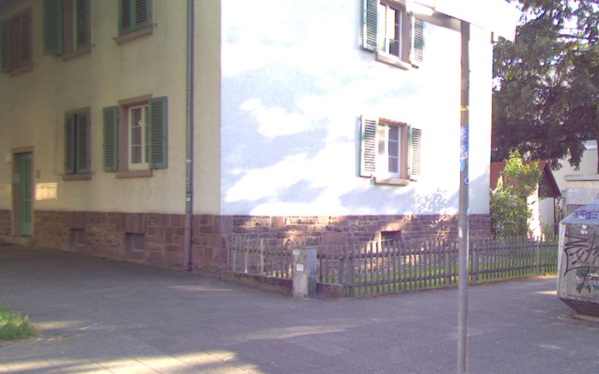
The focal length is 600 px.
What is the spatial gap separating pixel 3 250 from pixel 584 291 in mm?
12783

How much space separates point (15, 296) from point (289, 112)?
5752 millimetres

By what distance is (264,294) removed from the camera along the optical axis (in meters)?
9.04

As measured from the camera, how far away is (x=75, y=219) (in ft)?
49.0

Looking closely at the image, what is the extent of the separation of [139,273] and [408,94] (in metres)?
7.65

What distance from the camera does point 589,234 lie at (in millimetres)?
7221

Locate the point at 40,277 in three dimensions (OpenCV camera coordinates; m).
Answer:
(-4.16, 1.44, 10.43)

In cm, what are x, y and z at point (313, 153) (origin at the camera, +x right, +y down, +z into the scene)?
(30, -67, 1261)

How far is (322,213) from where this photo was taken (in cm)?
1272

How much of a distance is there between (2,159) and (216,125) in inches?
383

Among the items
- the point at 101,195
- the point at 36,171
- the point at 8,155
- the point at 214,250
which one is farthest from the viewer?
the point at 8,155

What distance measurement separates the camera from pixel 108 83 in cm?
1396

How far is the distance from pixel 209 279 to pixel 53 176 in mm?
7183

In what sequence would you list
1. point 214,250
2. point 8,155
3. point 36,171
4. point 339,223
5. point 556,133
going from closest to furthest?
1. point 214,250
2. point 339,223
3. point 36,171
4. point 8,155
5. point 556,133

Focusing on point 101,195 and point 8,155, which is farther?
point 8,155

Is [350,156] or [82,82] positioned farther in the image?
[82,82]

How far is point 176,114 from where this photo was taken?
39.6ft

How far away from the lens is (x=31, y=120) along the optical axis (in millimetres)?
16827

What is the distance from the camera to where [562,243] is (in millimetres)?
7445

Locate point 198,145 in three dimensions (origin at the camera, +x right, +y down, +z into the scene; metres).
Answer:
(-1.83, -0.73, 11.56)

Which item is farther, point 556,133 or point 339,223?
point 556,133

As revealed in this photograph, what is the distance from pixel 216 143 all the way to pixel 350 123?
138 inches

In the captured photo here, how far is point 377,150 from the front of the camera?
1392 centimetres
